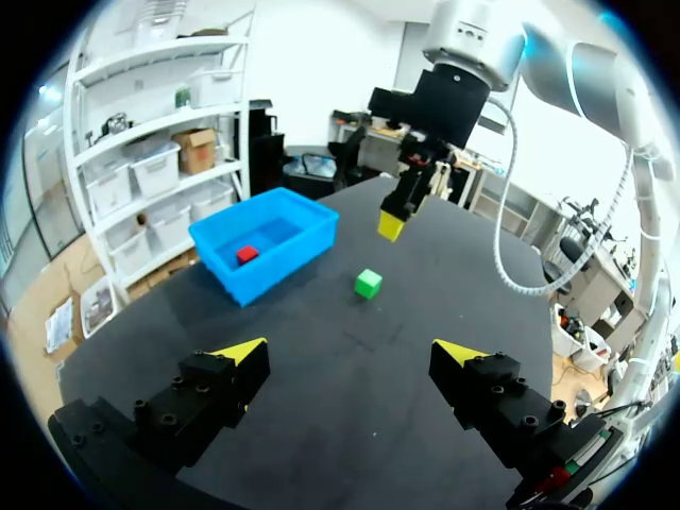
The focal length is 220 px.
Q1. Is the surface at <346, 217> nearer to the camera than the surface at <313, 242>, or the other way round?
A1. the surface at <313, 242>

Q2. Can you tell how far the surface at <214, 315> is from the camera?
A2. approximately 28 centimetres

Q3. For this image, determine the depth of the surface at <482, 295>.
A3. approximately 40 centimetres

